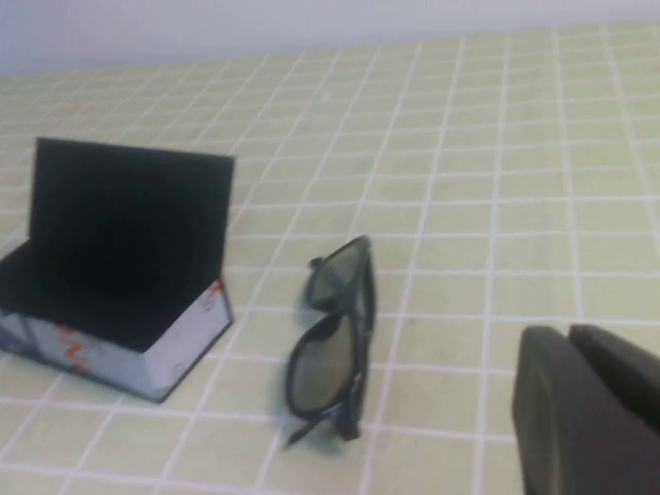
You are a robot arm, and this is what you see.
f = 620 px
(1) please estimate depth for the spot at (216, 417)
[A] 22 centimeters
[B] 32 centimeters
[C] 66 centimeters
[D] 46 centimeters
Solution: B
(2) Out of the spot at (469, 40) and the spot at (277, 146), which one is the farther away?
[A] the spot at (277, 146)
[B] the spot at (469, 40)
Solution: B
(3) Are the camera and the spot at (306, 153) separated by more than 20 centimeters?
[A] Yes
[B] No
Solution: A
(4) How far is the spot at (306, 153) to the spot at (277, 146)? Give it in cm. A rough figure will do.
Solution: 3 centimeters.
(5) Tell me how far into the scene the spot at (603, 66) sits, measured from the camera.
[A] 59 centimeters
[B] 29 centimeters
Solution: A
